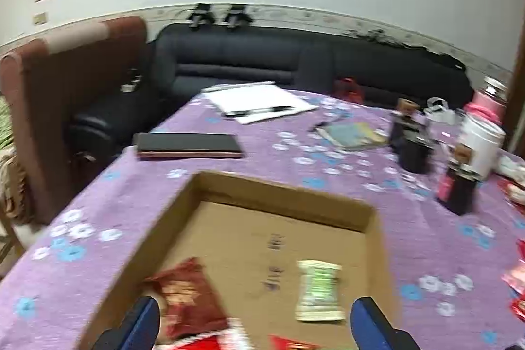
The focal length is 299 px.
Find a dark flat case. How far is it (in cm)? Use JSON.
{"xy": [189, 146], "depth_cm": 41.8}
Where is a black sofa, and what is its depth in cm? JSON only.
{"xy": [308, 59], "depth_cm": 129.6}
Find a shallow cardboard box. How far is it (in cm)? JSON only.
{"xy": [211, 187], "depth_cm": 33.2}
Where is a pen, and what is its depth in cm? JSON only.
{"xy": [281, 109], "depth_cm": 57.9}
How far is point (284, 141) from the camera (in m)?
0.483
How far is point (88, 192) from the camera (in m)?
0.333
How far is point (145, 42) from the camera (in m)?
1.497
